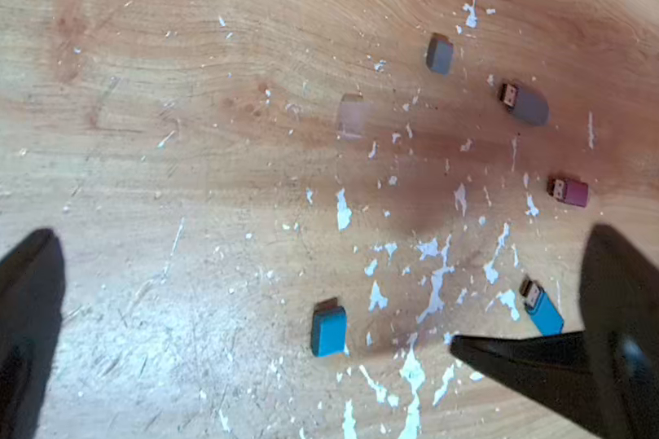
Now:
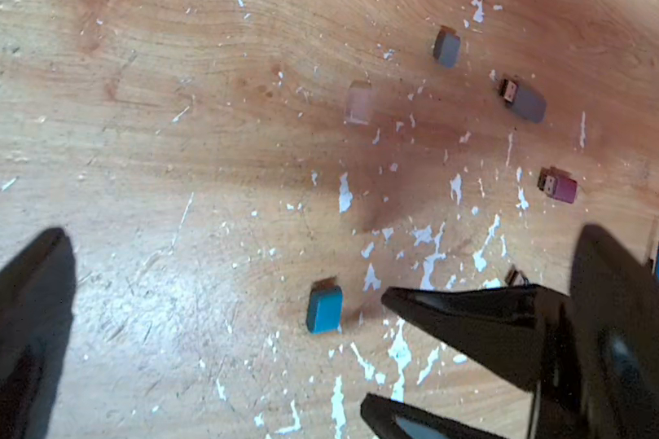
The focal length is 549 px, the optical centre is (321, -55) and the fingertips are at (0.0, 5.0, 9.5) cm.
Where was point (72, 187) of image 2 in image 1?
[58, 219]
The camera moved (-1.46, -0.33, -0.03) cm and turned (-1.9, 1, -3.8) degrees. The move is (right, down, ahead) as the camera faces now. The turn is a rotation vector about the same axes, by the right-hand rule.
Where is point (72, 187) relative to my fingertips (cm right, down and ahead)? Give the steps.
In image 1: (58, 219)
Lens distortion: small
With the camera's turn undone = (58, 219) rotated by (1.9, -1, 3.8) degrees = (33, 181)
Disparity in x = 33 − 72 = -39 px
Pixels from centre = 33 − 321 = -288 px
Depth = (focal length × move right − pixels from centre × move ahead) ÷ disparity = (549 × (-1.46) − (-288) × (-0.03)) ÷ (-39) = (-801.54 − 8.64) ÷ (-39) = -810.18 ÷ (-39) = 20.8 cm
Right of the camera ≈ -9.5 cm
Down from the camera ≈ 8.6 cm
From the fingertips = (right, down, depth) − fingertips = (-9.5, 8.6, 20.8) − (0.0, 5.0, 9.5) = (-9.5, 3.6, 11.3) cm
Between the fingers? no
